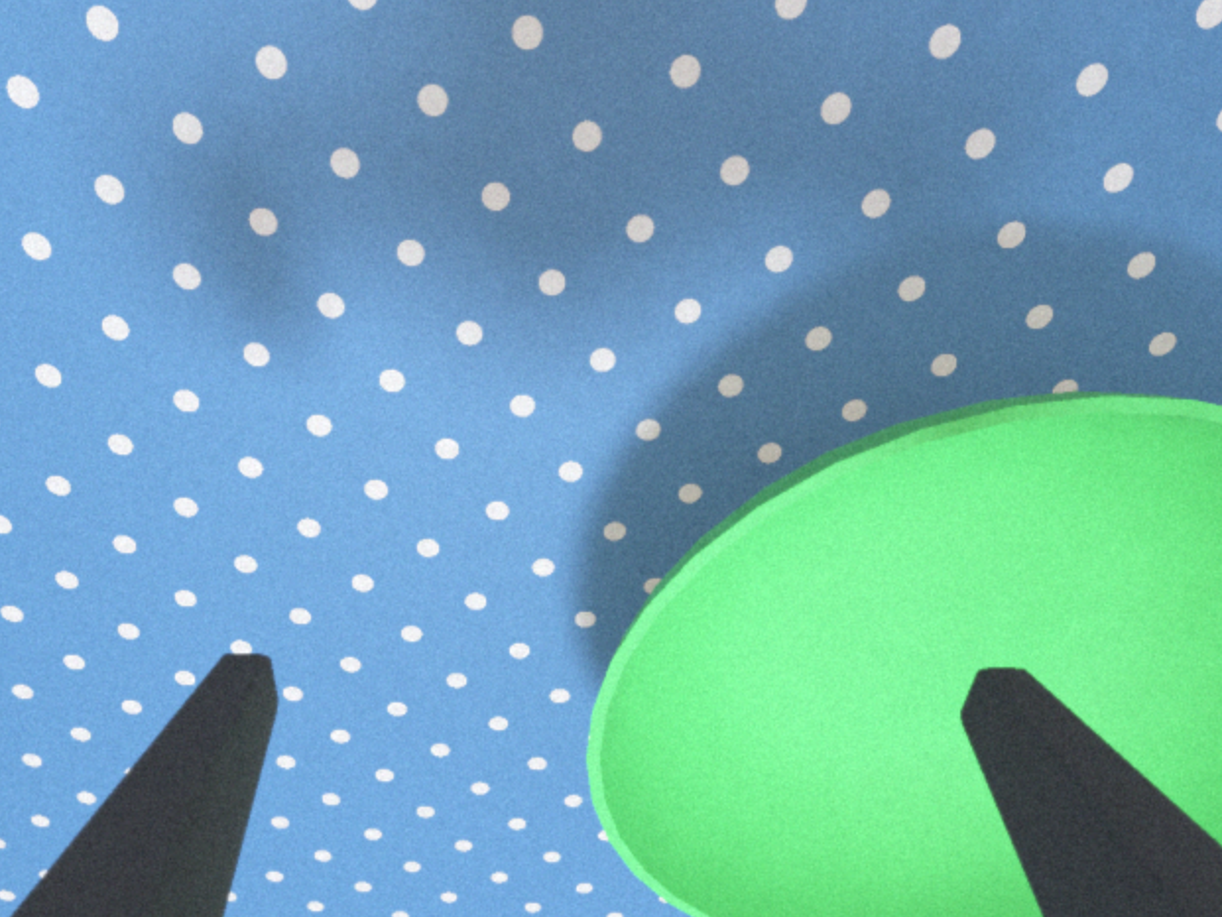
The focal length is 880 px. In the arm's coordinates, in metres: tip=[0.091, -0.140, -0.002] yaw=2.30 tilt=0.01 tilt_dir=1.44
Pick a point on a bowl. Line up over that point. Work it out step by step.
Bowl: pixel (872, 644)
Spot straight below the gripper: (594, 442)
Offset right in the picture ~ 0.076 m
Offset up in the picture ~ -0.057 m
Picture right, in the arm's axes = (cos(yaw), sin(yaw)) = (cos(2.30), sin(2.30)) = (-0.666, 0.746)
Picture up, in the arm's axes = (-sin(yaw), cos(yaw)) = (-0.746, -0.666)
Move = offset right * picture right + offset up * picture up = 0.076 * (-0.666, 0.746) + (-0.057) * (-0.746, -0.666) = (-0.008, 0.095) m
Goal = tip + move = (0.091, -0.140) + (-0.008, 0.095) = (0.083, -0.045) m
Length of the move = sqrt((-0.008)**2 + 0.095**2) = 0.095 m
Lined up to begin with (within 0.02 m)? 0.095 >= 0.02, so no
